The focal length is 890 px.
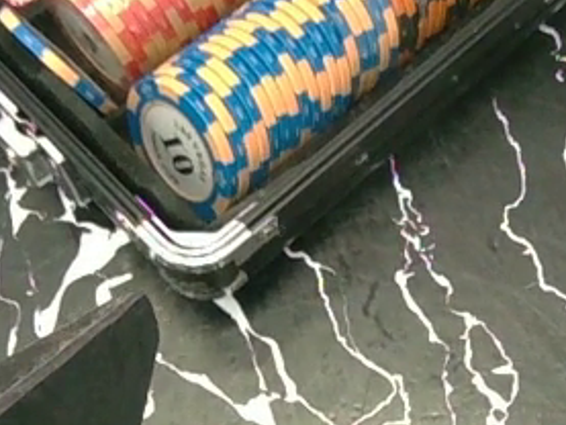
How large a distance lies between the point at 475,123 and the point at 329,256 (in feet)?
0.20

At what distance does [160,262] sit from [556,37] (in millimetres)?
145

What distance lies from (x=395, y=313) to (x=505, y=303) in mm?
30

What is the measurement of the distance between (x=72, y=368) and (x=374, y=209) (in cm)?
14.3

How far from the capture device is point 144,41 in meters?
0.23

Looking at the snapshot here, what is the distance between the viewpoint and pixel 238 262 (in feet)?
0.70

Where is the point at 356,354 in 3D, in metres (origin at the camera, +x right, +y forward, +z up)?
(0.020, 0.231, -0.037)

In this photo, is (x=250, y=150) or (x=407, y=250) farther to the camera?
(x=407, y=250)

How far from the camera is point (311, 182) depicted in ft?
0.71

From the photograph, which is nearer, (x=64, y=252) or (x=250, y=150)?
(x=250, y=150)

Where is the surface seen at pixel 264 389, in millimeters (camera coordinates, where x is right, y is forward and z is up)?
(-4, 229, -45)

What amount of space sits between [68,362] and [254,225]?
0.10 meters

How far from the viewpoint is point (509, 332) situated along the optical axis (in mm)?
230

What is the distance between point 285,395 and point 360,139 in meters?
0.07

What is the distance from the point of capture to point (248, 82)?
21.7 centimetres

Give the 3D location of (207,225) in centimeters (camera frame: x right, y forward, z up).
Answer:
(-1.7, 21.4, -0.3)

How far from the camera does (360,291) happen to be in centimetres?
23.9

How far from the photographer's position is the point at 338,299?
0.24m

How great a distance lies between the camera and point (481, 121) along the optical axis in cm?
25.9

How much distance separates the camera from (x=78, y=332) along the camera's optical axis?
0.416ft
